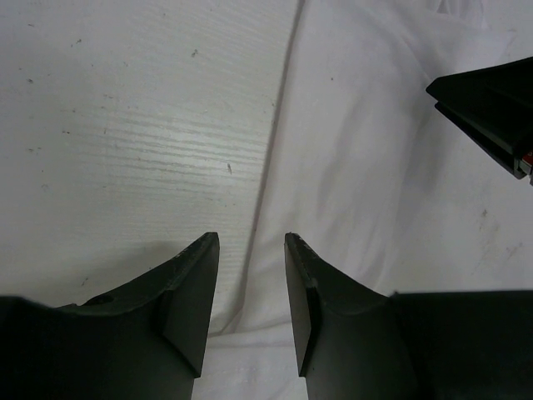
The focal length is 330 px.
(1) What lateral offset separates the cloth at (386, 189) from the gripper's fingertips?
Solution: Right by 10 centimeters.
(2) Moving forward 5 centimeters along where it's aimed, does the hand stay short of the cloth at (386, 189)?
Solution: Yes.
